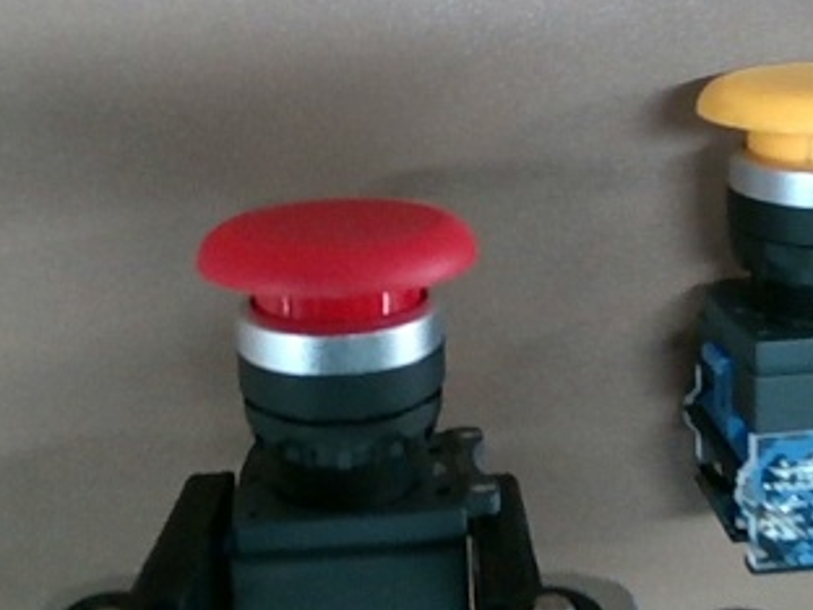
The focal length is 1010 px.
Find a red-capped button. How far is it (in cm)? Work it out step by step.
Position in the image: (334, 267)
Edges: (199, 265), (467, 265)
Apparent span = 467 − 199 = 268 px
True span ≈ 3.6 cm
Distance = focal length × true span / apparent span = 1010 × 3.6 / 268 = 13.6 cm
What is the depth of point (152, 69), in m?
0.170
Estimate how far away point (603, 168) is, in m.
0.175
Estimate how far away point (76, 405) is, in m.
0.178
